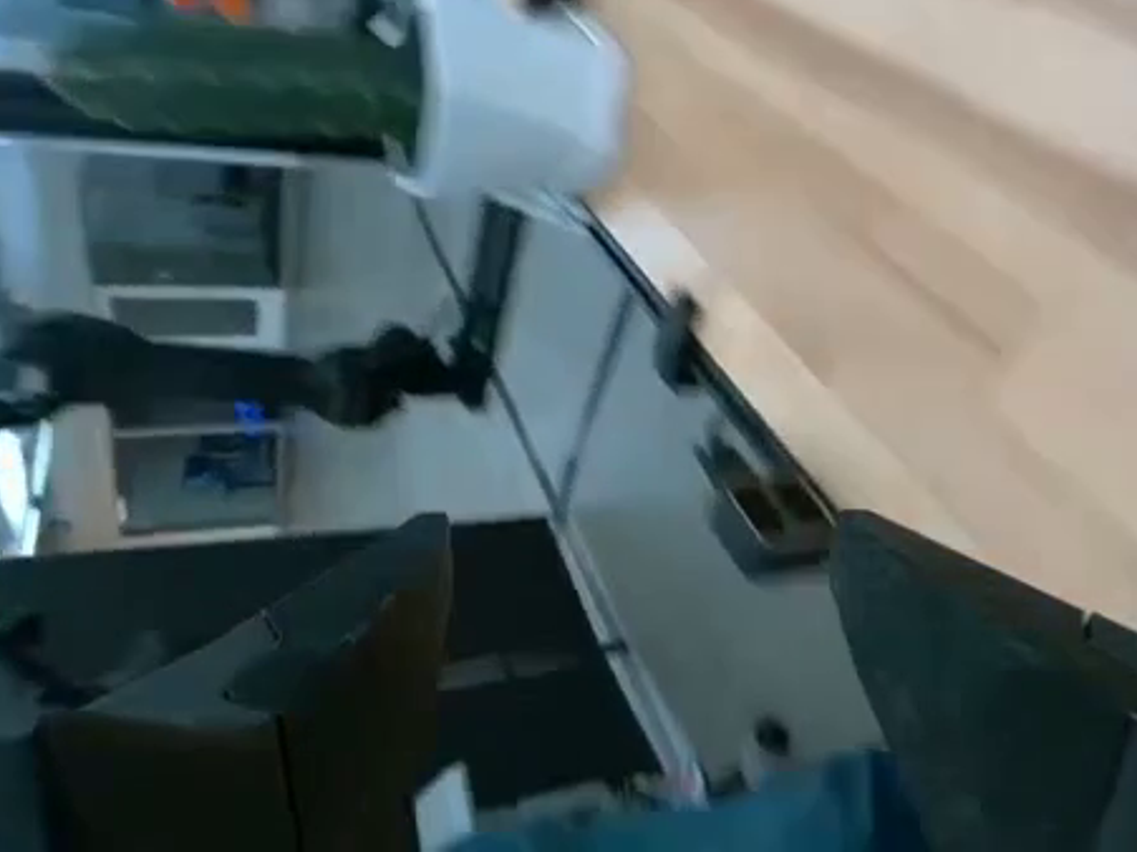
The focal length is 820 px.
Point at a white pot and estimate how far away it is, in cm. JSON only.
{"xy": [495, 84], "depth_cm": 51.1}
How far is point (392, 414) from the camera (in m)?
0.80
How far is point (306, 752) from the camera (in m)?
0.06
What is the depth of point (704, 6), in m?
0.47
